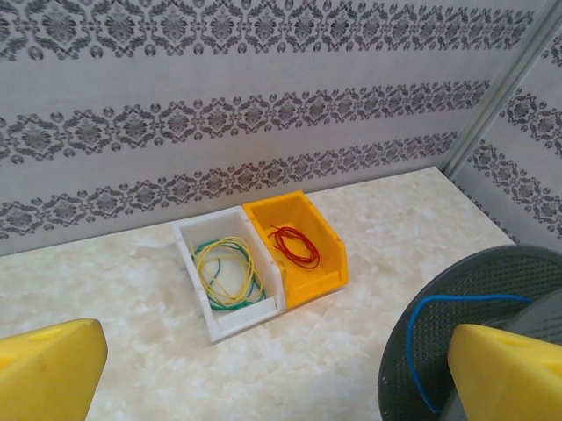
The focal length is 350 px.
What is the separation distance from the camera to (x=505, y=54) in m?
0.694

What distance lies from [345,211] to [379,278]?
0.542ft

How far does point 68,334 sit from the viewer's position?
8.0 cm

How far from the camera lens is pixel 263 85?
0.520m

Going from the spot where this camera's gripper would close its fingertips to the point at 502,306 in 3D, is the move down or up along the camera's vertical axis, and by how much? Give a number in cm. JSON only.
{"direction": "down", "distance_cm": 4.0}

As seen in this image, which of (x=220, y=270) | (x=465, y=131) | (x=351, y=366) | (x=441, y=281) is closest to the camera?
(x=441, y=281)

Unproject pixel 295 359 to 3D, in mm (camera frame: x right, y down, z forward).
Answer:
(30, 213, 502)

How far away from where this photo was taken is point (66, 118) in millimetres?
432

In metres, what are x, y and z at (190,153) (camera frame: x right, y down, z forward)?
(-0.136, -0.095, 0.553)

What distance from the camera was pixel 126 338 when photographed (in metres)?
0.483

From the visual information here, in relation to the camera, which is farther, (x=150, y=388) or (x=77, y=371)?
(x=150, y=388)

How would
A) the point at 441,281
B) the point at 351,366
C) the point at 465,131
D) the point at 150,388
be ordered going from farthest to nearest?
the point at 465,131 > the point at 351,366 > the point at 150,388 > the point at 441,281

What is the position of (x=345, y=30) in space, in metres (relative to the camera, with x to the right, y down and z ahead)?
(0.104, -0.272, 0.508)

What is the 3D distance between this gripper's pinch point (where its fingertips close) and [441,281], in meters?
0.203

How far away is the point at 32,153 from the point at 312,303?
456mm

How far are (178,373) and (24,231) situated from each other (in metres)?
0.321

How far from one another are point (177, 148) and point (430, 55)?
0.475 metres

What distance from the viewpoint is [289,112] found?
0.578 metres

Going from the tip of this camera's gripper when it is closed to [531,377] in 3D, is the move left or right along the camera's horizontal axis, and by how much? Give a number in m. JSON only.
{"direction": "right", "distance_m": 0.049}

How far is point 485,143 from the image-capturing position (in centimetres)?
82.2

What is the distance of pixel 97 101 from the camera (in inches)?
17.04

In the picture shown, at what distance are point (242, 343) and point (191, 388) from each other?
0.300 ft

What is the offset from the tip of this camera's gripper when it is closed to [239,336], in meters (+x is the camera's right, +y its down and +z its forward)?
(-0.054, 0.148, 0.418)

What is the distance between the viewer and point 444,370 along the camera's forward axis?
0.267 m

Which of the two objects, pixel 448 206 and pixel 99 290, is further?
pixel 448 206

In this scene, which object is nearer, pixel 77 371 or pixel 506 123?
pixel 77 371

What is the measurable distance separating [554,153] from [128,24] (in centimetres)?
80.2
